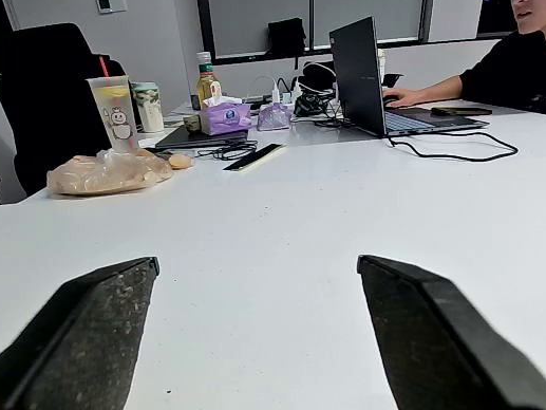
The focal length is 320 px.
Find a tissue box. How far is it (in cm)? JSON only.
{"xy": [221, 118], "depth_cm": 89.8}
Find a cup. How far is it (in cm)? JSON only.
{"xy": [146, 92], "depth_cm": 101.0}
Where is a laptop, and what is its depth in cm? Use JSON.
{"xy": [376, 120], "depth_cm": 75.4}
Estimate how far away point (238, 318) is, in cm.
25.2
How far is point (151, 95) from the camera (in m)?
1.02
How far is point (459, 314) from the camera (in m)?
0.06
